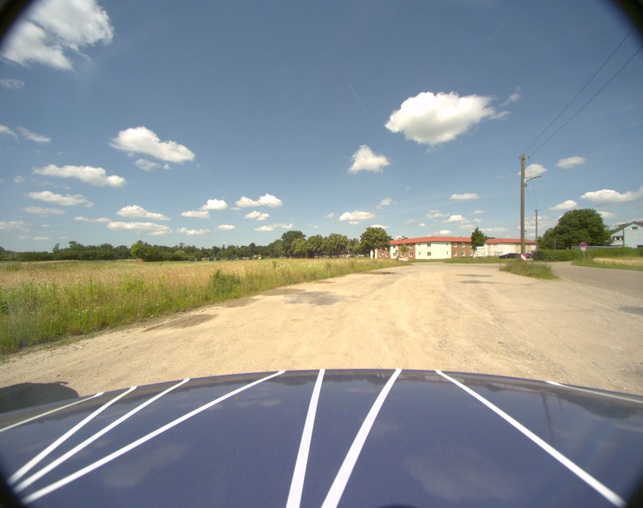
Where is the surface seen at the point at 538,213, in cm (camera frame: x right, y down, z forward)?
(3806, -765, 3988)

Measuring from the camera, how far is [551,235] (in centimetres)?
7875

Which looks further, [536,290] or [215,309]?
[536,290]

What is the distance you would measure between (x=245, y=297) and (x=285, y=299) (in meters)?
1.73

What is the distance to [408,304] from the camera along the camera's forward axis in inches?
301

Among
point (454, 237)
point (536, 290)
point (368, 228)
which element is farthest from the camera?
point (454, 237)

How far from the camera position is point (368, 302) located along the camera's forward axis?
8141mm

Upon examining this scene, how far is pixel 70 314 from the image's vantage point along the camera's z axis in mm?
5624

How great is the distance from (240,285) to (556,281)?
1588 cm

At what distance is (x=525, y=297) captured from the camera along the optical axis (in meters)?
8.26

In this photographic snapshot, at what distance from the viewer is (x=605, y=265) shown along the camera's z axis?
19750 millimetres

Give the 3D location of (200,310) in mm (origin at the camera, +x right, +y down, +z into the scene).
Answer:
(-4030, 1786, 7452)

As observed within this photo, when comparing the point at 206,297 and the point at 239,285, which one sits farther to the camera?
the point at 239,285

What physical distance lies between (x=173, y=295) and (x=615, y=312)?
499 inches

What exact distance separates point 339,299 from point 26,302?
8430 mm

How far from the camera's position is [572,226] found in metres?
73.2

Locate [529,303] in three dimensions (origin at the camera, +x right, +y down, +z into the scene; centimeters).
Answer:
(661, 150, 721)

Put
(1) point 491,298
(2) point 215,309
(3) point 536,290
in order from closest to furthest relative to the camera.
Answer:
(2) point 215,309
(1) point 491,298
(3) point 536,290

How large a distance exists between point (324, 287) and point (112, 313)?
8479 mm

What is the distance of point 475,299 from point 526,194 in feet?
43.6

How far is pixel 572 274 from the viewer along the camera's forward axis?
44.9ft

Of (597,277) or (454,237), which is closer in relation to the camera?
(597,277)

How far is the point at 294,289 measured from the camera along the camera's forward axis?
1193 cm
